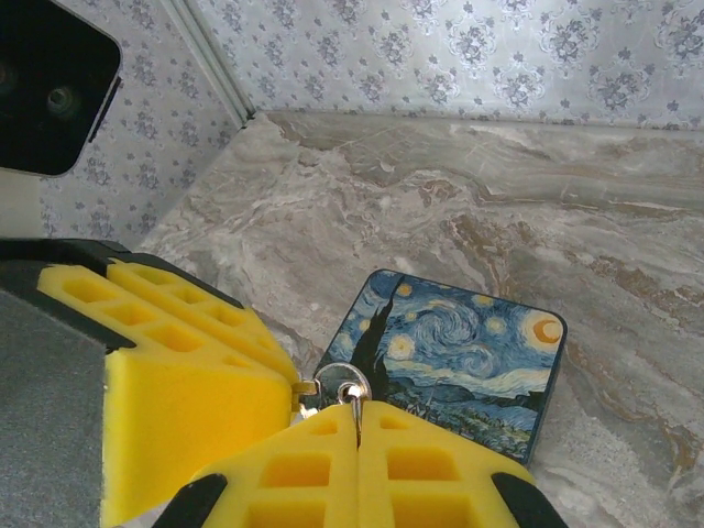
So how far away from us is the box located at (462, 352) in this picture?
33 cm.
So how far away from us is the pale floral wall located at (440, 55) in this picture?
59 cm.
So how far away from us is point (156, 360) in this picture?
8 cm.
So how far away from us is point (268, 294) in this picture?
54 cm.
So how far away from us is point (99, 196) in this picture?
69 cm.
